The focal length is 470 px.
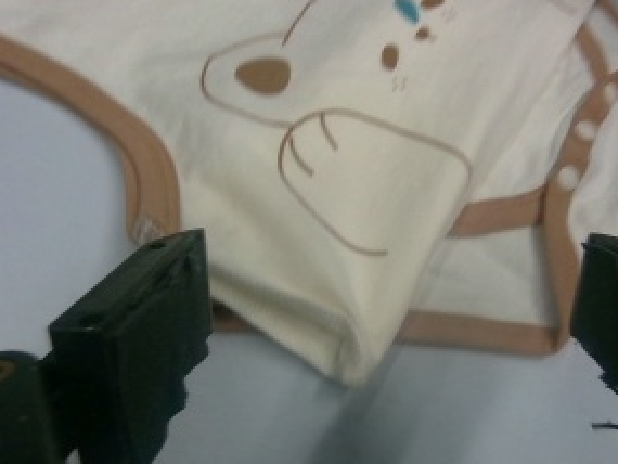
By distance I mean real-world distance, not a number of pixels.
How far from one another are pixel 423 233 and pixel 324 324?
0.05 m

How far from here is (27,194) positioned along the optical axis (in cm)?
16.5

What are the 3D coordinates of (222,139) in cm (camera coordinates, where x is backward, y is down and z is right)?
(-17.8, -3.4, -3.1)

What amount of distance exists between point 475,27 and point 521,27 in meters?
0.02

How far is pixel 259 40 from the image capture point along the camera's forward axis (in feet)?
0.66

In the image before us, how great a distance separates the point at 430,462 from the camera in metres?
0.13

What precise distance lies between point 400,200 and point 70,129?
0.398 feet

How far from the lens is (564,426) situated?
0.14m

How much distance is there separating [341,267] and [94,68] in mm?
125

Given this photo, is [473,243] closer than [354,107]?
Yes

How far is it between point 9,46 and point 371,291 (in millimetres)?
166

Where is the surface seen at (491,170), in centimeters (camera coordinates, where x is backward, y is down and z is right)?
(-17.7, -2.4, 7.1)

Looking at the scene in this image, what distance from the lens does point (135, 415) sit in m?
0.07

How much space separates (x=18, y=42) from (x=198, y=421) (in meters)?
0.16

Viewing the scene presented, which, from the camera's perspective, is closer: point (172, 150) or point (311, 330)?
point (311, 330)

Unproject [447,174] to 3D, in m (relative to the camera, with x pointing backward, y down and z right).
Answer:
(-0.175, -0.022, 0.053)

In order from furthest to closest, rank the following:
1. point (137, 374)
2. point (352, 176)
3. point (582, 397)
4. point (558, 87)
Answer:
point (558, 87), point (352, 176), point (582, 397), point (137, 374)

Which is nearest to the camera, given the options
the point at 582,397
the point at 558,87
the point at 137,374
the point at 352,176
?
the point at 137,374

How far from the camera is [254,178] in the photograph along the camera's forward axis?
17.1cm

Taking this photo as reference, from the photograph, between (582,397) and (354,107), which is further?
(354,107)

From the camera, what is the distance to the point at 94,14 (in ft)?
0.67

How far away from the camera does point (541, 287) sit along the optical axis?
6.17 inches

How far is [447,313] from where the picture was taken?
15.2 centimetres
